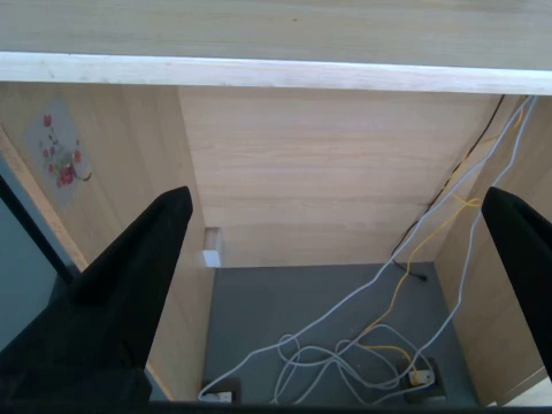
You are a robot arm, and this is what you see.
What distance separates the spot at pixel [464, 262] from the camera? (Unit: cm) That's 108 centimetres.
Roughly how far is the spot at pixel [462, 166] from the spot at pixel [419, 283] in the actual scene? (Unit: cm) I'd say 45 centimetres.
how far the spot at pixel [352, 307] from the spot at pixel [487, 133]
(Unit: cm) Close to 64 centimetres.
